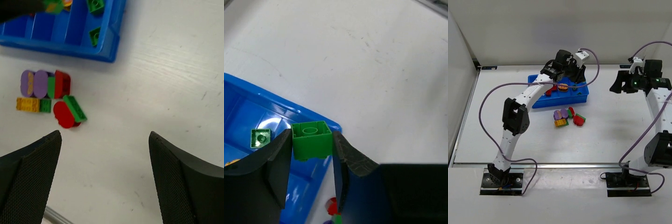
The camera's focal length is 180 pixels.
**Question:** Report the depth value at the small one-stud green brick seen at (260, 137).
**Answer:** 30.2 centimetres.

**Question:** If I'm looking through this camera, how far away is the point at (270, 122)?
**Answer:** 32.2 centimetres.

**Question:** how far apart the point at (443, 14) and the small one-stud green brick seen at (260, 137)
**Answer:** 49.0 centimetres.

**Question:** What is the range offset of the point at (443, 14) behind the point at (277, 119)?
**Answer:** 12.6 centimetres.

